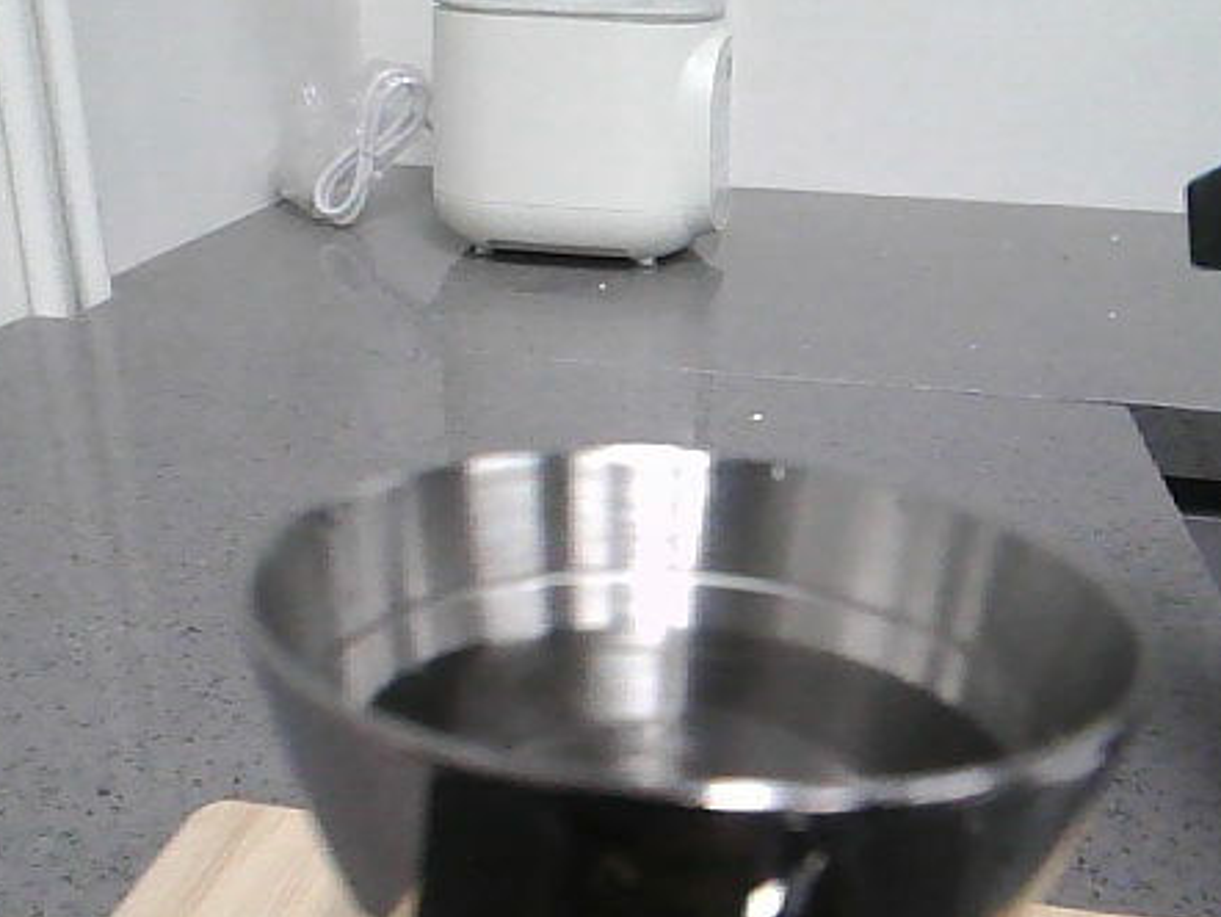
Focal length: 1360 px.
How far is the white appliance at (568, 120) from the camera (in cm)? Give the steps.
Actual size ~ 20.3 cm
Edge pixels: (429, 120), (727, 120)
Apparent size = 727 - 429 = 298 px
Depth = focal length * actual size / apparent size = 1360 * 20.3 / 298 = 92.6 cm
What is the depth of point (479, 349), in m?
0.757
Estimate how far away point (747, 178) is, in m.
1.236
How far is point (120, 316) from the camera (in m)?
0.774
